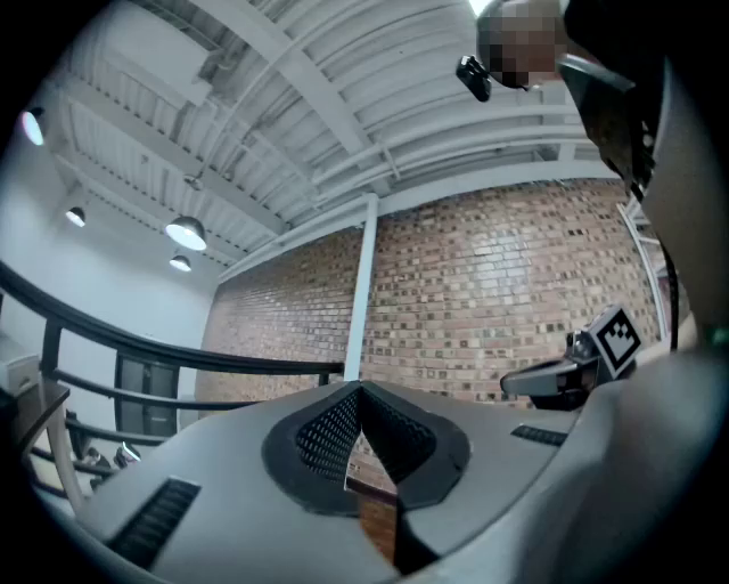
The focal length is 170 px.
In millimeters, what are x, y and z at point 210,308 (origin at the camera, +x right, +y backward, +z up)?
(-3266, -2917, -430)

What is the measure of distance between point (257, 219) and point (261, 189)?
1.235 feet

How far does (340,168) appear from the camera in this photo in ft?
4.357

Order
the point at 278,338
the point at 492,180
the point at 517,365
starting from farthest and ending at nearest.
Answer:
the point at 278,338, the point at 492,180, the point at 517,365

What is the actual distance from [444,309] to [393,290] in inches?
14.91

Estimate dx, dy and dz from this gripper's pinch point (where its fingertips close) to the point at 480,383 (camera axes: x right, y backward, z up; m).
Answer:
(0.649, -0.691, -0.492)

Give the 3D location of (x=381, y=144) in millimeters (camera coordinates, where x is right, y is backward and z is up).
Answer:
(126, -1101, 1113)

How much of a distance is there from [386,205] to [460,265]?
2.909ft

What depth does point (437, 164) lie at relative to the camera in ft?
4.591

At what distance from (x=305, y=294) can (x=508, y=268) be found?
167.4 centimetres

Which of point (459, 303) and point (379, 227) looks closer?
point (459, 303)

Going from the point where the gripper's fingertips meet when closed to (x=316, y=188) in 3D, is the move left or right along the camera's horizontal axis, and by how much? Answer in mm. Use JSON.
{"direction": "left", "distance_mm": 514}

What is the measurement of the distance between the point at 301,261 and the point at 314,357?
3.472 feet

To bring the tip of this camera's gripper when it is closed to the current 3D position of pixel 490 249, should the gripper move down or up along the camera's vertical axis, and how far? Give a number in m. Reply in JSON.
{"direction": "up", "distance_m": 0.322}

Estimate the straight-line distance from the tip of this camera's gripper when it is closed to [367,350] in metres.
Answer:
1.112

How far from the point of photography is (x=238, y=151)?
123.9 centimetres

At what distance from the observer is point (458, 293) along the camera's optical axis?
40.42 inches

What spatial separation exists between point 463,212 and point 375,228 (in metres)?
0.721

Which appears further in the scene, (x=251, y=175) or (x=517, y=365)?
(x=251, y=175)

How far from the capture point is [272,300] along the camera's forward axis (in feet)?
6.125

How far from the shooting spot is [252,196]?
1827 mm

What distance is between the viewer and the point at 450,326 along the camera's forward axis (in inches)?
38.70

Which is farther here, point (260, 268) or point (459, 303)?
point (260, 268)

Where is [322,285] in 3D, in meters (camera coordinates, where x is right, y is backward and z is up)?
(-0.385, -1.559, 0.024)

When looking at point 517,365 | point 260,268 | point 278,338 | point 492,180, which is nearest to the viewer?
point 517,365

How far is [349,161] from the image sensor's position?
1.257 m

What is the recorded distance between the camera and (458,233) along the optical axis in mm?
1155
